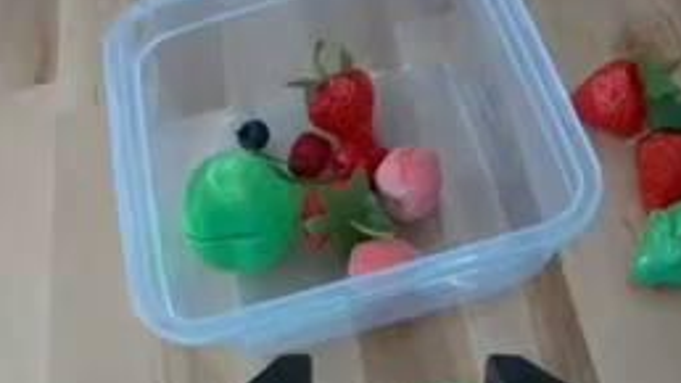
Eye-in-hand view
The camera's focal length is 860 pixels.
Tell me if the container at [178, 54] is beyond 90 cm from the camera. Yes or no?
no
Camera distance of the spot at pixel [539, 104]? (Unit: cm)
32.8
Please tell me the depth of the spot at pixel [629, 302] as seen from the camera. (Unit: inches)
13.5
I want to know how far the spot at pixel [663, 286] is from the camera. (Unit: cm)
34.3
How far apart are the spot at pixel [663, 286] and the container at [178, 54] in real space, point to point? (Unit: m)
0.241
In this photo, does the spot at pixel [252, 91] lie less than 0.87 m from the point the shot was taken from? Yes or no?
yes
